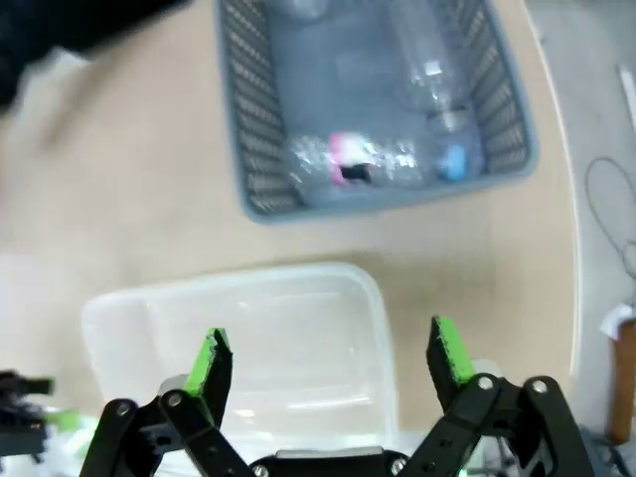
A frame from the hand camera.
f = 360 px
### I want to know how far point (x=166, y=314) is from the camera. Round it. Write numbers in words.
Forty-one centimetres

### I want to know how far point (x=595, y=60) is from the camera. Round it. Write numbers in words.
Eighty-six centimetres

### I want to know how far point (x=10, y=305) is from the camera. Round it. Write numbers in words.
Forty-eight centimetres

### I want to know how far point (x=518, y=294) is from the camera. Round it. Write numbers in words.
Thirty-four centimetres

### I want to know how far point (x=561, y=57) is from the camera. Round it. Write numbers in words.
Eighty-nine centimetres

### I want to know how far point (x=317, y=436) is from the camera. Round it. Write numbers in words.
Forty centimetres

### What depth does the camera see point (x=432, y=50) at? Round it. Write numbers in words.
Thirty-two centimetres

